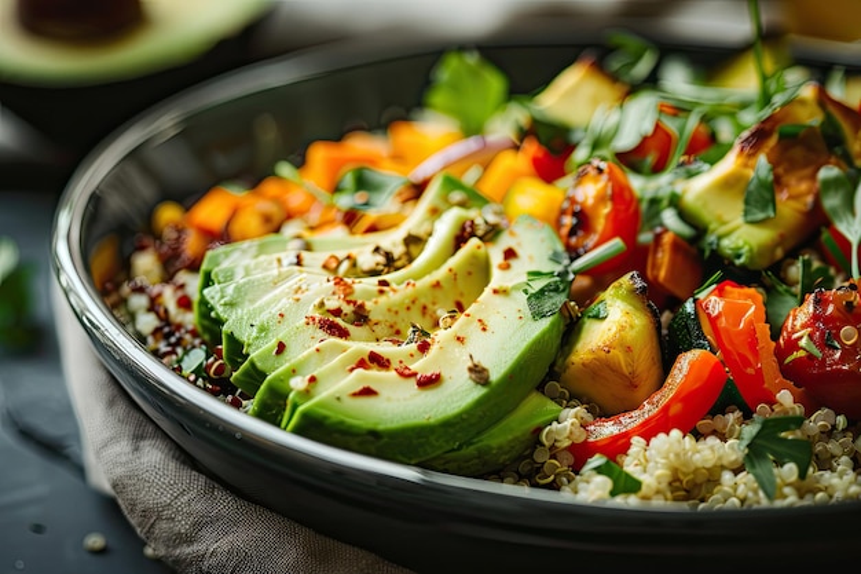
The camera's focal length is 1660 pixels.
### need width of the fresh parsley at (466, 90)
~2.8 cm.

### To pick up the grilled vegetable chunk at (615, 348), how wide is it across?
~2.7 cm.

### From end to end, how long is the grilled vegetable chunk at (615, 348)?
~4.0 cm.

### Between the fresh parsley at (466, 90) and the sliced avocado at (449, 368), which is at greater depth?
The fresh parsley.

